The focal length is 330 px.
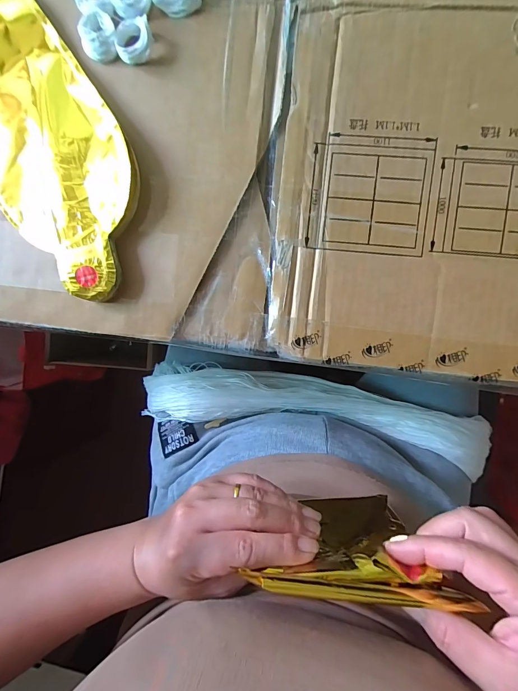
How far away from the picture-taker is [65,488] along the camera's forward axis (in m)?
1.126

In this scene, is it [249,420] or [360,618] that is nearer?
[360,618]

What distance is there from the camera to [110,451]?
125.5 centimetres

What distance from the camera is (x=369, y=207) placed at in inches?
9.38

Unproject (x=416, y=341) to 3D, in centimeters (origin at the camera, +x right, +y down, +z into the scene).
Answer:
(11.3, -0.3, 24.0)

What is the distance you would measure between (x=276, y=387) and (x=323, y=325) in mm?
183

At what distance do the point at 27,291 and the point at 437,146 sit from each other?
0.321 meters

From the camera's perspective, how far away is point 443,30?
228mm

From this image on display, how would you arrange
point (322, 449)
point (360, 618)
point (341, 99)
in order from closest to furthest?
point (360, 618)
point (341, 99)
point (322, 449)

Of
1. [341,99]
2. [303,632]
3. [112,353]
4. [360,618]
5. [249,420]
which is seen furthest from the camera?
[112,353]

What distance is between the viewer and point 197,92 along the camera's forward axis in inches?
9.71

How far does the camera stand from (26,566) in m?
0.253

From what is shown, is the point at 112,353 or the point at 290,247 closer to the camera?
the point at 290,247

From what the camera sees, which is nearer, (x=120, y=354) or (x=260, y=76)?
(x=260, y=76)

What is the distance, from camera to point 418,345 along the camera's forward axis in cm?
23.9

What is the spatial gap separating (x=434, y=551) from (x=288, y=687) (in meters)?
0.106

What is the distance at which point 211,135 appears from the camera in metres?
0.246

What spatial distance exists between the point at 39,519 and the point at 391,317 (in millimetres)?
1286

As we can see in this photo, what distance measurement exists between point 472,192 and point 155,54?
251 mm

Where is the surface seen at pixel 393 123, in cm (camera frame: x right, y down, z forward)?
(9.4, -15.5, 23.4)

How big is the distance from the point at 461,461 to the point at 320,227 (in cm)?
34.7

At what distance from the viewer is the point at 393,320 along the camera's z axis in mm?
240

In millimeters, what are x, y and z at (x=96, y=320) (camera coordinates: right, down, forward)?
(-125, -19, 258)
